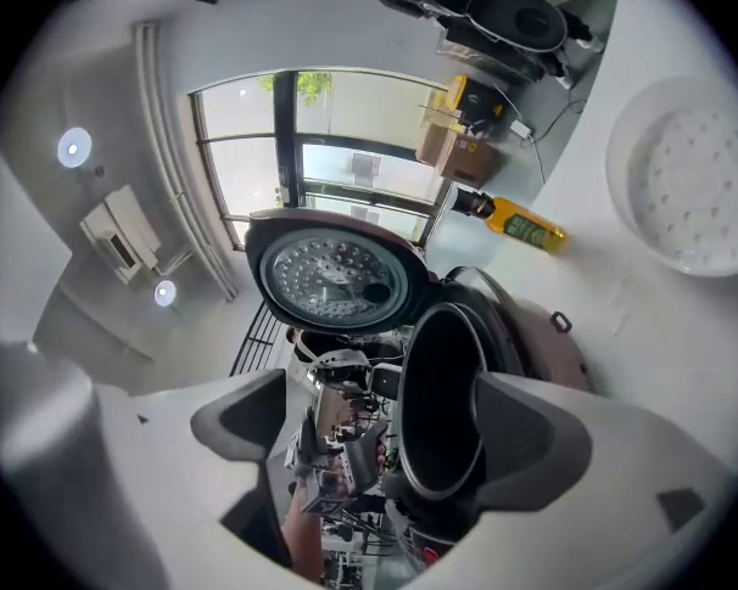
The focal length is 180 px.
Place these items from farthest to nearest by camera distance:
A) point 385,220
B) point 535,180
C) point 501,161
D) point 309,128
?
point 385,220
point 309,128
point 501,161
point 535,180

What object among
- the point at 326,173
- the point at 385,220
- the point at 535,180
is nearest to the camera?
the point at 535,180

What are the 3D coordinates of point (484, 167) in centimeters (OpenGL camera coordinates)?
(114.9, 128.0, -141.4)

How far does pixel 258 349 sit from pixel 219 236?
9.316 feet

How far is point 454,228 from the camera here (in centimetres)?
222.7

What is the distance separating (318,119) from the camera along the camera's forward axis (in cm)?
188.5

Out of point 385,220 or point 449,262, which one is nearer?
point 449,262

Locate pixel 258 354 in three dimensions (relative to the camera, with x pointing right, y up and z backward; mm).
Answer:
(-2685, -1468, -4056)

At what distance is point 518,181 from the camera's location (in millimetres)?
1081

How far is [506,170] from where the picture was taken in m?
1.207

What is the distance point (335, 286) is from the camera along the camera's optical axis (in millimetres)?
296

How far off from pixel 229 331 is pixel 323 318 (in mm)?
5330

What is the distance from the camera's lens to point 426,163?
73.18 inches

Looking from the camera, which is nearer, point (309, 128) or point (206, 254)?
point (309, 128)

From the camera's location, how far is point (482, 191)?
1.572m

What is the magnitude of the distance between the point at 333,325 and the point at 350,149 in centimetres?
282.0

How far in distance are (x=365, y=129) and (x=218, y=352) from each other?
5553 millimetres

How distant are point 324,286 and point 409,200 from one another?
2.937 meters

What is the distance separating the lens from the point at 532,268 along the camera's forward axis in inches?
10.47

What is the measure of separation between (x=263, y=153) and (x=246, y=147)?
0.342 m

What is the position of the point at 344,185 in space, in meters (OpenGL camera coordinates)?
(-0.415, 1.758, -2.674)

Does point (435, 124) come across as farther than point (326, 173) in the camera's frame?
No

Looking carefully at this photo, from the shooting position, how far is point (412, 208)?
111.23 inches
